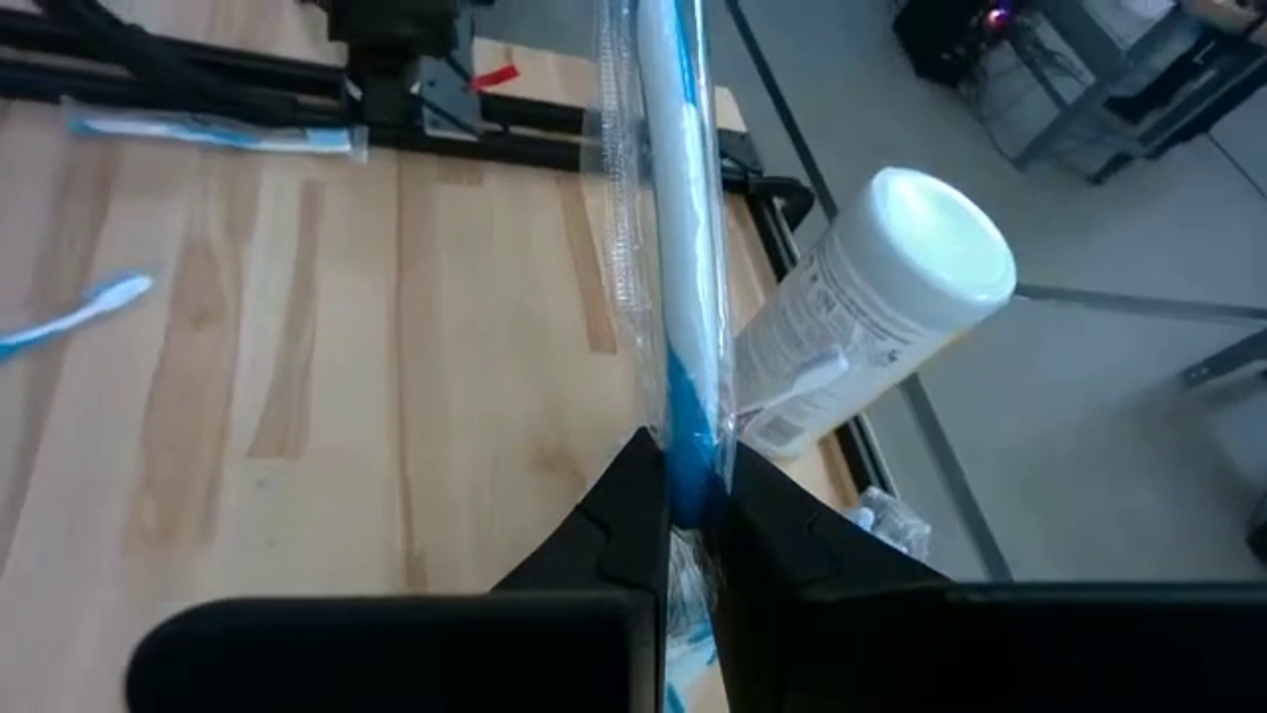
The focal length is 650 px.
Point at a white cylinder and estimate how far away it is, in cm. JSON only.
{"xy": [903, 276], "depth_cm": 35.6}
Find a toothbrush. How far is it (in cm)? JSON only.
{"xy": [121, 290], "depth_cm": 39.8}
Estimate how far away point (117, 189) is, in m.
0.439
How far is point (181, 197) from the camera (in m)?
0.454
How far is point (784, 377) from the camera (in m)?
0.440
